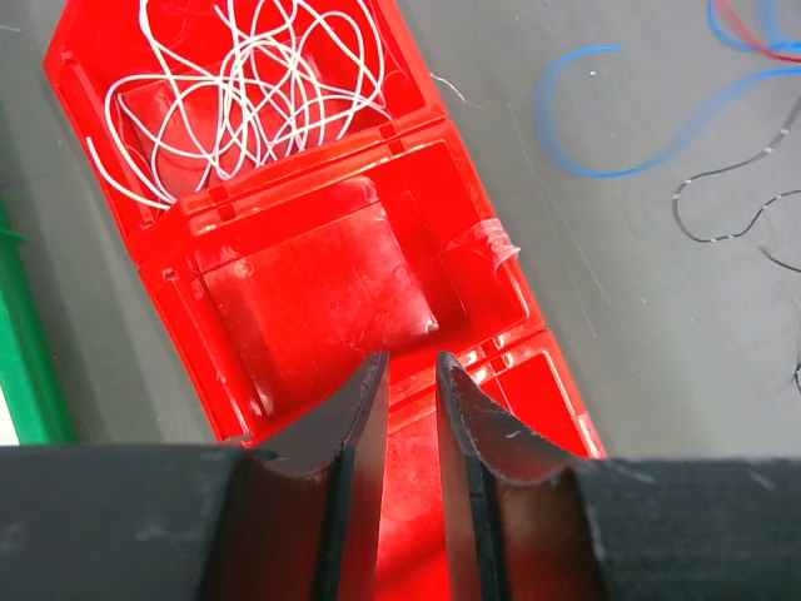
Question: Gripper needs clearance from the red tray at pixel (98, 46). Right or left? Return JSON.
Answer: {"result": "right"}

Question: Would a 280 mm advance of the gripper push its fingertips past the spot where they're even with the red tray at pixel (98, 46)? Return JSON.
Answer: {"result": true}

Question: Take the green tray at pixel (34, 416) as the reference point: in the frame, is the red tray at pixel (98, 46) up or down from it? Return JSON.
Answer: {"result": "up"}

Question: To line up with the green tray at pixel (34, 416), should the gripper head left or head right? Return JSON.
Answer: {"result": "left"}

